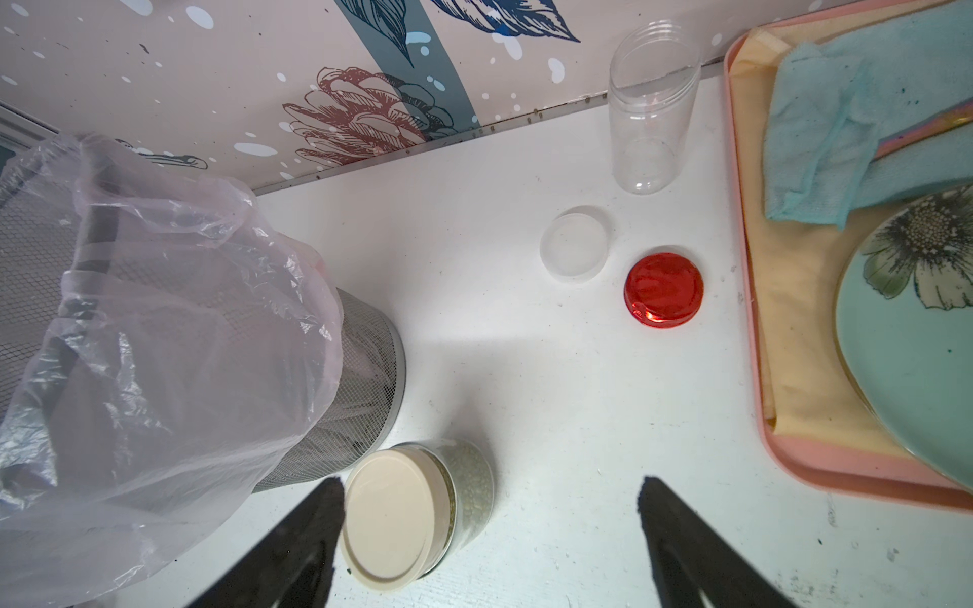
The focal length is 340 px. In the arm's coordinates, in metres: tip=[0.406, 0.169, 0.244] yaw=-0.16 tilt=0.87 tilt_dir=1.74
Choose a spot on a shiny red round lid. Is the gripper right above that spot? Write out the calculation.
Shiny red round lid: at (665, 290)
Where the gripper would land: (584, 454)
Gap right in the image ≈ 0.082 m
Gap up in the image ≈ 0.128 m
Image right, in the arm's axes = (cos(yaw), sin(yaw)) = (cos(-0.16), sin(-0.16)) = (0.987, -0.159)
Image up, in the arm's axes = (-sin(yaw), cos(yaw)) = (0.159, 0.987)
Move = gap right · image right + gap up · image up = 0.082 · (0.987, -0.159) + 0.128 · (0.159, 0.987) = (0.101, 0.113) m
New position = tip + move = (0.406, 0.169) + (0.101, 0.113) = (0.507, 0.282) m
Distance to move = √(0.101² + 0.113²) = 0.152 m
Lined up (within 0.02 m)? 0.152 ≥ 0.02, so no
